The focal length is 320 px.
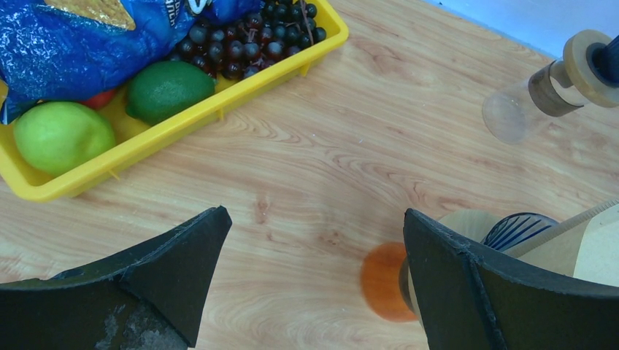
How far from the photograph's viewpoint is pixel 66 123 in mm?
262

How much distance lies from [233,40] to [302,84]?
106 mm

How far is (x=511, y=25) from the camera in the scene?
575mm

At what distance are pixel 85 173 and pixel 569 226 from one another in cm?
35.0

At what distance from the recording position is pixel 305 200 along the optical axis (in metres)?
0.375

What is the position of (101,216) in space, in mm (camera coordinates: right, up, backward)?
(-215, -38, -313)

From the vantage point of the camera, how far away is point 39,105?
0.260 m

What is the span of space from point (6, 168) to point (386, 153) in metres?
0.386

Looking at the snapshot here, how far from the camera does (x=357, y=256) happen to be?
0.373 metres

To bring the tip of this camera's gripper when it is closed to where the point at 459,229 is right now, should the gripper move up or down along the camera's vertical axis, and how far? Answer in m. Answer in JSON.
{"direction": "down", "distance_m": 0.024}

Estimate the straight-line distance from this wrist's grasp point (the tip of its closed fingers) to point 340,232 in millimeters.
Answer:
234

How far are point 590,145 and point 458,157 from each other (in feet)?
0.933

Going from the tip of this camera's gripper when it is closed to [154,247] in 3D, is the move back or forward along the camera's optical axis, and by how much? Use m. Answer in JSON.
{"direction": "back", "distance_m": 0.055}

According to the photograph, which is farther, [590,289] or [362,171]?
[362,171]

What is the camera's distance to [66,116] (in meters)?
0.263

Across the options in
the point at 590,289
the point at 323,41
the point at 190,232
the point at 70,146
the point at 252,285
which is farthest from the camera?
the point at 323,41

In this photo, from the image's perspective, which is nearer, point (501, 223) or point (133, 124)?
point (501, 223)

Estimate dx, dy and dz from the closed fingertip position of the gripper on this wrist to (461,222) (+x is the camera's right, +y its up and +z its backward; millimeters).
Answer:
(122, -20, -110)

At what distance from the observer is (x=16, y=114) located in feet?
0.826

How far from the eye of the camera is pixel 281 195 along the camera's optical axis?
0.369 meters

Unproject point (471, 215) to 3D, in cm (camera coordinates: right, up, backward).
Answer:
(13.2, -3.2, -26.4)

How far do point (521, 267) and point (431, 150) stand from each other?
0.386 m

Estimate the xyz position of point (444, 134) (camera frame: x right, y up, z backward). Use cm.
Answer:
(19.0, 6.4, -46.1)

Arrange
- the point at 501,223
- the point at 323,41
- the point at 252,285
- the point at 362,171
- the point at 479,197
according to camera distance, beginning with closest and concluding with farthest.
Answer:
the point at 501,223 < the point at 252,285 < the point at 323,41 < the point at 362,171 < the point at 479,197

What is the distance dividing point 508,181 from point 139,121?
50.1 cm

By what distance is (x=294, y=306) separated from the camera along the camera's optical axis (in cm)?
33.8

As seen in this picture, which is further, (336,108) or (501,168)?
(501,168)
